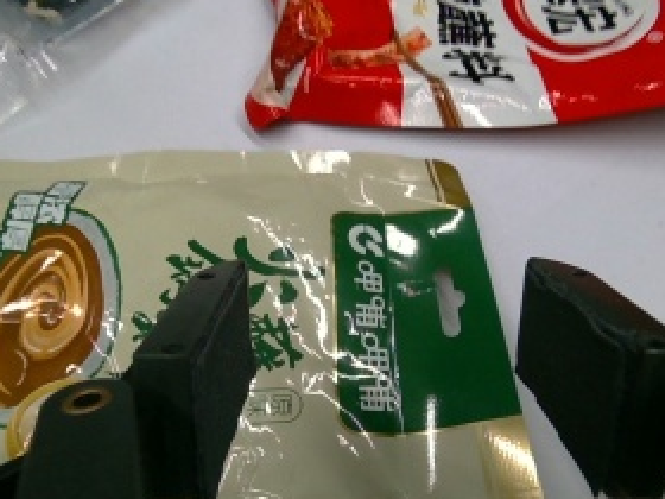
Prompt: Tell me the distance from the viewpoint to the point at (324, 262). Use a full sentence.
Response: The camera is separated from the point at (324, 262) by 6.4 in.

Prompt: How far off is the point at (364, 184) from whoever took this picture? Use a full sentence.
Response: From where the picture was taken, the point at (364, 184) is about 7.3 in away.

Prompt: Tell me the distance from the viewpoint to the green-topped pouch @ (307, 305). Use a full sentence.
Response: Measured from the camera, the green-topped pouch @ (307, 305) is 6.1 in away.

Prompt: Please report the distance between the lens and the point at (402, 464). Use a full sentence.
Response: Looking through the camera, the point at (402, 464) is about 5.1 in away.

